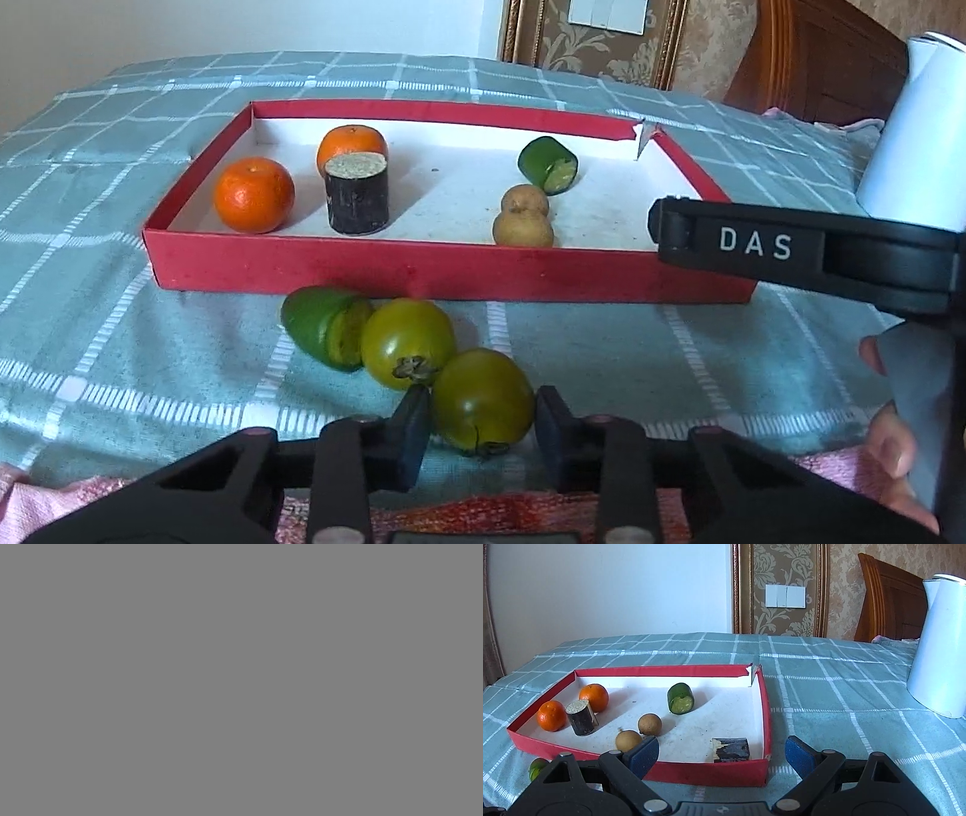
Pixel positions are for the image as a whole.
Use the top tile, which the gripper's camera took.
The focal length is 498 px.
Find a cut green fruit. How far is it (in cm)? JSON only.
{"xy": [325, 325], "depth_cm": 16.9}
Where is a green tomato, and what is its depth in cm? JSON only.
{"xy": [483, 399], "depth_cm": 14.9}
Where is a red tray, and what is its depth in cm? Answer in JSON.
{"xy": [432, 272], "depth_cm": 21.2}
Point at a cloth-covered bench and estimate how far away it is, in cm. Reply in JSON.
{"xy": [99, 322], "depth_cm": 18.0}
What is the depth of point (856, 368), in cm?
22.0
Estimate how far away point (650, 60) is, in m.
0.94
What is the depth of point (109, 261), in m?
0.21
